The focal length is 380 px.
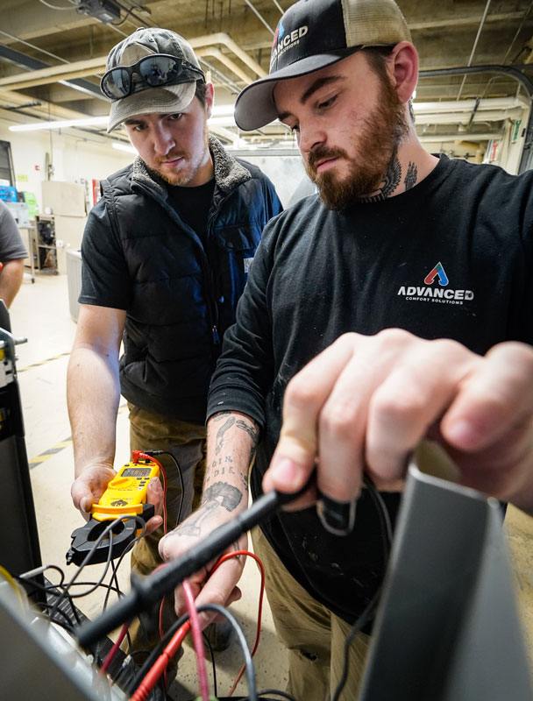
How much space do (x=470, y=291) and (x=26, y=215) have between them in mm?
7965

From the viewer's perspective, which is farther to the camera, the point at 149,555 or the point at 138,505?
the point at 149,555

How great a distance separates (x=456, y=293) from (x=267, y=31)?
452cm

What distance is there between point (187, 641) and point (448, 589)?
1.46m

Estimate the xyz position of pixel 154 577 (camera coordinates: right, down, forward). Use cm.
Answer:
(-7, 15, 25)

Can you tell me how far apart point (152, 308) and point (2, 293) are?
63.6 inches

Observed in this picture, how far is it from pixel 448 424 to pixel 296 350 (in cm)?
51

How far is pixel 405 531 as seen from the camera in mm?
207

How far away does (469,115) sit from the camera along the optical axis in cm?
498

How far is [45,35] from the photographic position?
184 inches

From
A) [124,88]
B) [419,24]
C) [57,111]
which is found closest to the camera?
[124,88]

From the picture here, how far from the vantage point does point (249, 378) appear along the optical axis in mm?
856

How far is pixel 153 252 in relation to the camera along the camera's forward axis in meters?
1.10

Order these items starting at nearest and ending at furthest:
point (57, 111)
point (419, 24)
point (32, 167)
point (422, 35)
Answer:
point (419, 24)
point (422, 35)
point (57, 111)
point (32, 167)

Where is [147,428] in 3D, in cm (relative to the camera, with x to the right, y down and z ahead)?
(-41, 27, 132)

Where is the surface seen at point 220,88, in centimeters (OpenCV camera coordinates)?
(-73, -416, 602)

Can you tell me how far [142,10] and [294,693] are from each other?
4.94 m

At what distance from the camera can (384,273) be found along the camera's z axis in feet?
2.24

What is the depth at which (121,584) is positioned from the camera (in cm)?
157

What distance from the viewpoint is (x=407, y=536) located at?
21 cm

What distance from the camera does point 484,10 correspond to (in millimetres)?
3061

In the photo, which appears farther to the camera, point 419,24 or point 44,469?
point 419,24
